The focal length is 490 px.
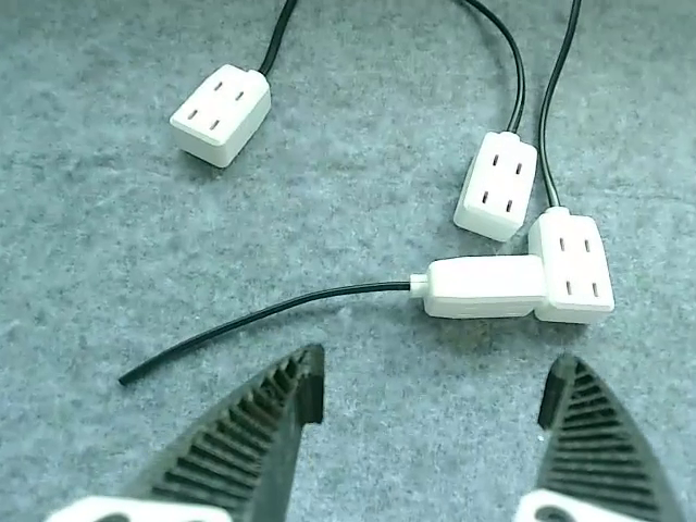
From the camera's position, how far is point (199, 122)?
0.227m

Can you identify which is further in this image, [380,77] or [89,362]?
[380,77]

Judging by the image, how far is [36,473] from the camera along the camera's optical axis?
19.6cm

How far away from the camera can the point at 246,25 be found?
27.5 centimetres

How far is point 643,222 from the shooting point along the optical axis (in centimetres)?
25.3

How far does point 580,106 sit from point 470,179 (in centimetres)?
9.4

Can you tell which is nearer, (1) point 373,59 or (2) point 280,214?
(2) point 280,214

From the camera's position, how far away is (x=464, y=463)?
208 millimetres

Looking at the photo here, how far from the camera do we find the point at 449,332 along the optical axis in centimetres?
22.6

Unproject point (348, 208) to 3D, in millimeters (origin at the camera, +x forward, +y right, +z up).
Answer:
(243, -5, 26)

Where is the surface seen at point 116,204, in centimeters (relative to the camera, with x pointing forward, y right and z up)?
(23.4, -11.5, 2.7)

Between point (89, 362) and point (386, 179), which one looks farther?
point (386, 179)

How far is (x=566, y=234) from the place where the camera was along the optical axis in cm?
22.6

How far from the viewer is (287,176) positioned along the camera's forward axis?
0.807 ft

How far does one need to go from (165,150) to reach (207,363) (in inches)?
4.30

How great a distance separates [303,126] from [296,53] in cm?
4.7

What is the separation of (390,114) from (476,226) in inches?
3.06

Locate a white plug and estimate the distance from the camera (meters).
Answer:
[484, 287], 0.207 meters

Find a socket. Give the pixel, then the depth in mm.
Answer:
[571, 266], 218 mm
